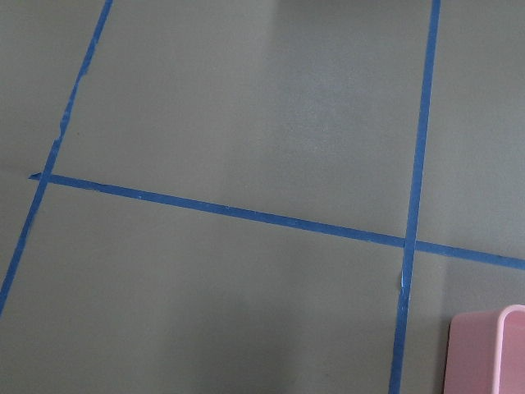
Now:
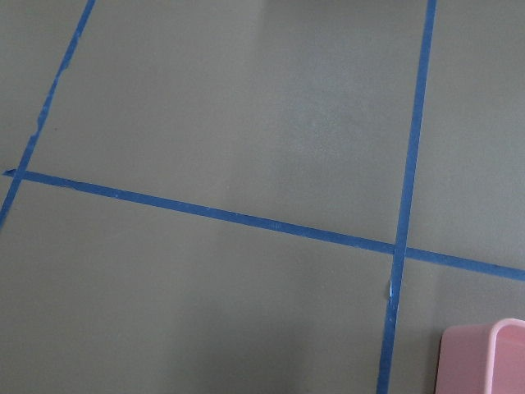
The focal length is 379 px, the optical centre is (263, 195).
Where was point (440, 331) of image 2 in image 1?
[450, 318]
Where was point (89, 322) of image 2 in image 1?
[119, 316]
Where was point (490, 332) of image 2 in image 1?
[498, 318]
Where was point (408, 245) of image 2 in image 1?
[417, 239]
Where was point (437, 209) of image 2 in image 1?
[444, 204]
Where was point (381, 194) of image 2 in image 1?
[391, 190]
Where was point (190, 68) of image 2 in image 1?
[205, 72]
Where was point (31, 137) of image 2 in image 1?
[55, 142]
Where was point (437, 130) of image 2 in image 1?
[443, 129]
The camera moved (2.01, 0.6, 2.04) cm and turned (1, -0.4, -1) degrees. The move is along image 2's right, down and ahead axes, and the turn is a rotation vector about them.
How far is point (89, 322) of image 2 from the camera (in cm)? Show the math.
In image 1: (119, 316)
Lens distortion: small
Without the rotation = (119, 316) rotated by (-1, 0.4, 1) degrees = (119, 320)
Shift in x = 119 − 89 = 30 px
Pixels from centre = 119 − 263 = -144 px
Depth = (focal length × move right − pixels from centre × move ahead) / shift = (379 × 2.01 − (-144) × 2.04) / 30 = (761.79 − (-293.76)) / 30 = 1055.55 / 30 = 35.2 cm
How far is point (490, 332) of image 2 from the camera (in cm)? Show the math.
In image 1: (498, 318)
Lens distortion: small
Without the rotation = (498, 318) rotated by (-1, 0.4, 1) degrees = (501, 330)
Shift in x = 501 − 490 = 11 px
Pixels from centre = 501 − 263 = 238 px
Depth = (focal length × move right − pixels from centre × move ahead) / shift = (379 × 2.01 − 238 × 2.04) / 11 = (761.79 − 485.52) / 11 = 276.27 / 11 = 25.1 cm
